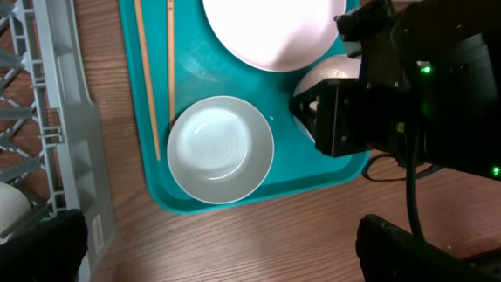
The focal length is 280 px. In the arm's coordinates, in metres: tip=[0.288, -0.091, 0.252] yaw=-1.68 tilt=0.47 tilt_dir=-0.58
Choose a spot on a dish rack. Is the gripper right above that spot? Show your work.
Dish rack: pixel (72, 138)
Going straight down, the gripper lands at: (175, 146)
Gap right in the picture ≈ -0.091 m
Gap up in the picture ≈ 0.016 m
Picture right, in the arm's axes = (cos(yaw), sin(yaw)) = (cos(-1.68), sin(-1.68)) = (-0.109, -0.994)
Picture up, in the arm's axes = (-sin(yaw), cos(yaw)) = (0.994, -0.109)
Move = gap right · picture right + gap up · picture up = -0.091 · (-0.109, -0.994) + 0.016 · (0.994, -0.109) = (0.026, 0.089) m
New position = tip + move = (0.288, -0.091) + (0.026, 0.089) = (0.314, -0.002) m
Length of the move = √(0.026² + 0.089²) = 0.093 m
Lined up (within 0.02 m)? 0.093 ≥ 0.02, so no
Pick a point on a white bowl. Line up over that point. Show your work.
White bowl: pixel (221, 146)
Going straight down, the gripper lands at: (175, 146)
Gap right in the picture ≈ 0.057 m
Gap up in the picture ≈ -0.002 m
Picture right, in the arm's axes = (cos(yaw), sin(yaw)) = (cos(-1.68), sin(-1.68)) = (-0.109, -0.994)
Picture up, in the arm's axes = (-sin(yaw), cos(yaw)) = (0.994, -0.109)
Move = gap right · picture right + gap up · picture up = 0.057 · (-0.109, -0.994) + (-0.002) · (0.994, -0.109) = (-0.008, -0.056) m
New position = tip + move = (0.288, -0.091) + (-0.008, -0.056) = (0.280, -0.147) m
Length of the move = √((-0.008)² + (-0.056)²) = 0.057 m
Lined up to begin with (within 0.02 m)? 0.057 ≥ 0.02, so no
